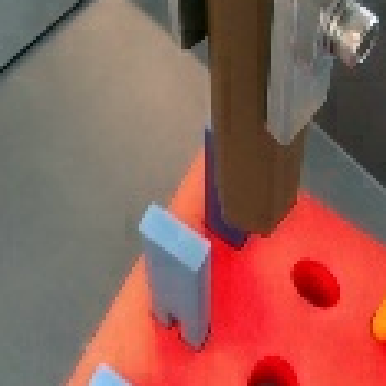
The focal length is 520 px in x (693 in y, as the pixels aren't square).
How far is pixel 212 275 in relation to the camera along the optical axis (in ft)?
1.279

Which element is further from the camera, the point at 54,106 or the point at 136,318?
the point at 54,106

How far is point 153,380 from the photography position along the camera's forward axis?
361 millimetres

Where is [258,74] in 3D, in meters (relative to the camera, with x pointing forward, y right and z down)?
(0.138, 0.018, -0.024)

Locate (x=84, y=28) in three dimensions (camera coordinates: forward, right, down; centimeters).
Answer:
(55.7, -11.7, -13.4)

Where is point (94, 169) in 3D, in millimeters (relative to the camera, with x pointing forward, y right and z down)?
(487, -92, -17)

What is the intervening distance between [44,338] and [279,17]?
0.362 metres

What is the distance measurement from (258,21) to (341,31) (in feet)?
0.081

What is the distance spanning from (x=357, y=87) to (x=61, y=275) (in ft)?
0.932

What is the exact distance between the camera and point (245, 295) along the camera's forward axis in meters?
0.383

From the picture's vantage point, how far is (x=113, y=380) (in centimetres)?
31.1

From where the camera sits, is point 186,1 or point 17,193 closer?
point 186,1

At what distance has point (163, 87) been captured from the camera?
52.3cm

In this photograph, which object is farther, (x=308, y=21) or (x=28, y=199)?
(x=28, y=199)

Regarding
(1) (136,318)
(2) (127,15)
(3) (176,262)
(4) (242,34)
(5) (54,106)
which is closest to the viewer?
(4) (242,34)

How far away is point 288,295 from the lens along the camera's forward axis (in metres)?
0.382

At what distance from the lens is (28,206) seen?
47.5 cm

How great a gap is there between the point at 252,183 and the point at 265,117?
0.025 meters

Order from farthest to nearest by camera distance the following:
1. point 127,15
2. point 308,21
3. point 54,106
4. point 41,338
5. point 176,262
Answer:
point 127,15
point 54,106
point 41,338
point 176,262
point 308,21

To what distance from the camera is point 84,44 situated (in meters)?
0.548

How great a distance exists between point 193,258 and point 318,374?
0.133m

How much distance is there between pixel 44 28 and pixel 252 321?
1.099 feet

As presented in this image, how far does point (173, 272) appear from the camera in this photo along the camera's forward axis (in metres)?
0.302
